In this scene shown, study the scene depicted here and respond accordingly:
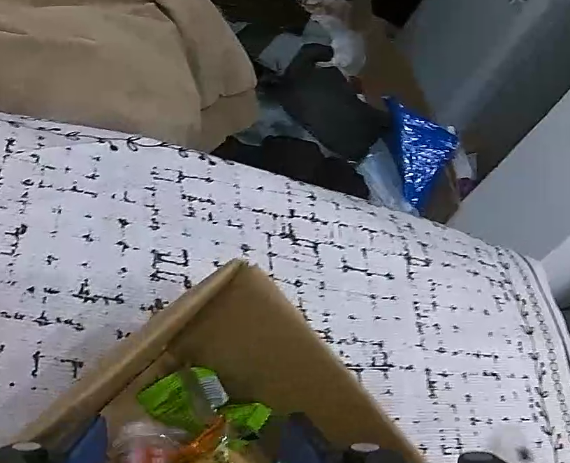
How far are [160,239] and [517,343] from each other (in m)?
0.330

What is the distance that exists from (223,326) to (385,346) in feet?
0.542

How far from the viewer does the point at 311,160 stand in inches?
45.70

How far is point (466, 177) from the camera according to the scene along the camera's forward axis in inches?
43.63

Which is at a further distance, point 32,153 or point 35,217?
point 32,153

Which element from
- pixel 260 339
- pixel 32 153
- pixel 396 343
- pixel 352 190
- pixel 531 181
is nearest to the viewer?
pixel 260 339

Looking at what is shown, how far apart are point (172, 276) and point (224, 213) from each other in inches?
2.96

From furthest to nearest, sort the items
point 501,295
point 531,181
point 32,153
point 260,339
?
1. point 531,181
2. point 501,295
3. point 32,153
4. point 260,339

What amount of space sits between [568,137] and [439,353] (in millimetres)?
644

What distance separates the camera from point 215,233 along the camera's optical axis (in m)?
0.352

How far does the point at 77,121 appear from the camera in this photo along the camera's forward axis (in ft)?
1.438

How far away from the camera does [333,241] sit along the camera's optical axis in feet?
1.312

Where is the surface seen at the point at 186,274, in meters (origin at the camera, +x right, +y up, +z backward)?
(-0.061, -0.027, -0.318)

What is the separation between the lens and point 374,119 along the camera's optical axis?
1.258 metres

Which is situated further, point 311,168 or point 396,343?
point 311,168

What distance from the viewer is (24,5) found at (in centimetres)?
54.0

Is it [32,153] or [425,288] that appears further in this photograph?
[425,288]

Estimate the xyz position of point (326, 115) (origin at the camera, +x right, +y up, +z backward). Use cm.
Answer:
(10.7, 28.6, -126.2)

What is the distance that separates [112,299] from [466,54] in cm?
122.8

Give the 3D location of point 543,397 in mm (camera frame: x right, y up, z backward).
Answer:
(244, -141, -418)

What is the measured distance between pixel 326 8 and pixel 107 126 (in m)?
1.478

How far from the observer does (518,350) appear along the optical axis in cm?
43.4

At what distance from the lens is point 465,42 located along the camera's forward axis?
1252 millimetres
